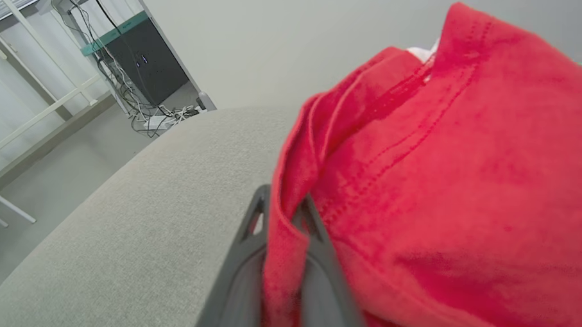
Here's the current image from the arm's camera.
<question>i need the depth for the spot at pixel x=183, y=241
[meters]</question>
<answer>It's roughly 0.290 m from the lens.</answer>
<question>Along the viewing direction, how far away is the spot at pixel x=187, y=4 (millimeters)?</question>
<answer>It's 846 mm away.</answer>
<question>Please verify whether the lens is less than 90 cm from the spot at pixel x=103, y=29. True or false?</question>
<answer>false</answer>
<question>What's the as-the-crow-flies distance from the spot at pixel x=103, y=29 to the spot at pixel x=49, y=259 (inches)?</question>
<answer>I get 74.3 in.</answer>
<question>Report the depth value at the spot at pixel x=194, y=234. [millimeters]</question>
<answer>Around 292 mm.</answer>
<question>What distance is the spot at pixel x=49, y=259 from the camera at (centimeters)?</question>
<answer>The camera is 37.8 cm from the spot at pixel x=49, y=259.</answer>
